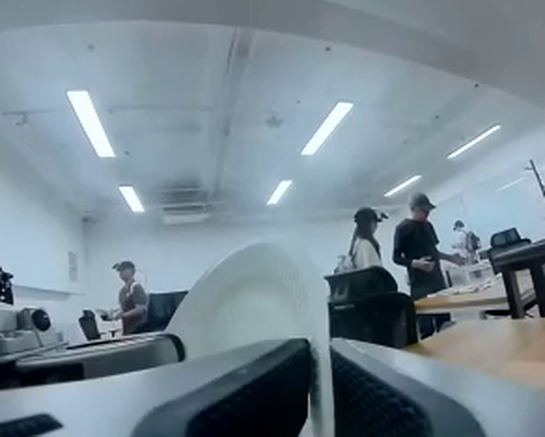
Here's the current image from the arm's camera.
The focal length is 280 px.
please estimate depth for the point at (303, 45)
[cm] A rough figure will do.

292 centimetres.

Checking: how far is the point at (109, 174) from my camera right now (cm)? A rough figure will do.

477 centimetres.

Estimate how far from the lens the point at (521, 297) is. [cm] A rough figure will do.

100 centimetres.

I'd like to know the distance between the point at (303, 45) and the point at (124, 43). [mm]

1928 millimetres.

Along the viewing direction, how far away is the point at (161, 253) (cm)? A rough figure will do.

615 centimetres.

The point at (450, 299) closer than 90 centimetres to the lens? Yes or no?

No.

